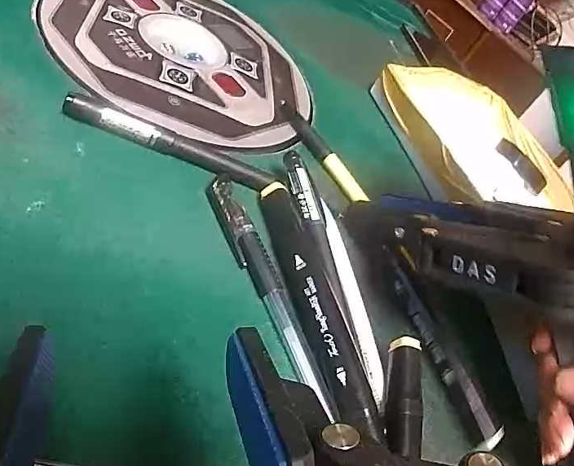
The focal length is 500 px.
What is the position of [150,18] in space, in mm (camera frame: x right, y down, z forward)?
(-85, -144, 304)

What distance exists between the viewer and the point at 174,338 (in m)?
0.181

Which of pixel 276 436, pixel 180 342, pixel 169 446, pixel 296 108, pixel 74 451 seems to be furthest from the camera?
pixel 296 108

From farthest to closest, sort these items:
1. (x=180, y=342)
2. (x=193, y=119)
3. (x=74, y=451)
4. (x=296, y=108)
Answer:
1. (x=296, y=108)
2. (x=193, y=119)
3. (x=180, y=342)
4. (x=74, y=451)

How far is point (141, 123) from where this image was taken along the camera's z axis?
23.3 cm

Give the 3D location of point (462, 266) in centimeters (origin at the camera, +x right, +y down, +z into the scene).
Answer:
(7.3, 1.4, 19.7)

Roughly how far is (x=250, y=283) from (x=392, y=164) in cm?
18.5

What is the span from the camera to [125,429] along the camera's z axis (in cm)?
15.0

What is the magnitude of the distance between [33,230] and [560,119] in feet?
0.678

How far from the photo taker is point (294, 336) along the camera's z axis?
21.2 cm

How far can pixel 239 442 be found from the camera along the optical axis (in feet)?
0.562

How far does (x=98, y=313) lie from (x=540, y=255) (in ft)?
0.551

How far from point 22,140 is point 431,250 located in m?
0.181

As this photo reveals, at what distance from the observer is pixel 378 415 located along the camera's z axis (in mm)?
193

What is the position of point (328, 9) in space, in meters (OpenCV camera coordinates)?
(0.056, -0.240, 0.511)

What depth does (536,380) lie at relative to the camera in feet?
0.924

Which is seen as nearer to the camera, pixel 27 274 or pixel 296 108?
pixel 27 274

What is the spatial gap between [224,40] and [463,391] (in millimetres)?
275

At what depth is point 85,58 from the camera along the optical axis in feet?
0.803

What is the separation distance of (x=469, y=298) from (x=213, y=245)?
0.620 ft

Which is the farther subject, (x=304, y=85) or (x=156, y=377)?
(x=304, y=85)

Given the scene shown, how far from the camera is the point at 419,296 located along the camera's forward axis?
0.269 metres

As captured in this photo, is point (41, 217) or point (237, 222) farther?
point (237, 222)
